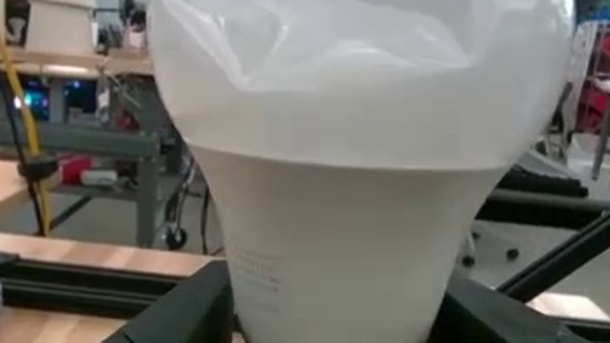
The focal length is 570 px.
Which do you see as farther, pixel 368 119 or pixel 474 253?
pixel 474 253

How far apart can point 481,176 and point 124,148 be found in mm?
2046

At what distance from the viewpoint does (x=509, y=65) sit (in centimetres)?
6.6

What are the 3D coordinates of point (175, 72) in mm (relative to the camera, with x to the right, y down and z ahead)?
(-16, -12, 70)

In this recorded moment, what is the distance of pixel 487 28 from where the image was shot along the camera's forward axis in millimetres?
65

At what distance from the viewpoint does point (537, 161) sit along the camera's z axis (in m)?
1.052

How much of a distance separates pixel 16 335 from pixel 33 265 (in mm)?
106

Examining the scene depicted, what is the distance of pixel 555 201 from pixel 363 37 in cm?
91.2

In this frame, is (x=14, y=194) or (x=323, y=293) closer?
(x=323, y=293)

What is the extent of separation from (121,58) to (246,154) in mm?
2028

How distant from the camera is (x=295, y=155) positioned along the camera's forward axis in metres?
0.065

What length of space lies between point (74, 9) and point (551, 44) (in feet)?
7.101

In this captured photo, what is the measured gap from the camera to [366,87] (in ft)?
0.204

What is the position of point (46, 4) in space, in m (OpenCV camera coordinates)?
(-0.918, -0.593, 1.952)

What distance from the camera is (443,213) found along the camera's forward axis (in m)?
0.072

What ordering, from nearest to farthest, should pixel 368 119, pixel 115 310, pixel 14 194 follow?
pixel 368 119 → pixel 115 310 → pixel 14 194

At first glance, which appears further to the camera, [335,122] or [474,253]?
[474,253]

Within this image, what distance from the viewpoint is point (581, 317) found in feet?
1.912

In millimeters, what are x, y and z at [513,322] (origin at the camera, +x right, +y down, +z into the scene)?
(28, 21, 78)

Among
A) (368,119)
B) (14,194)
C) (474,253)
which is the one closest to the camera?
(368,119)

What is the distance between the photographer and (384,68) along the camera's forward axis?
0.205 feet

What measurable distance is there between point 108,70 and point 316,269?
79.87 inches

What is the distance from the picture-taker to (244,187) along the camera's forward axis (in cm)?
7.1
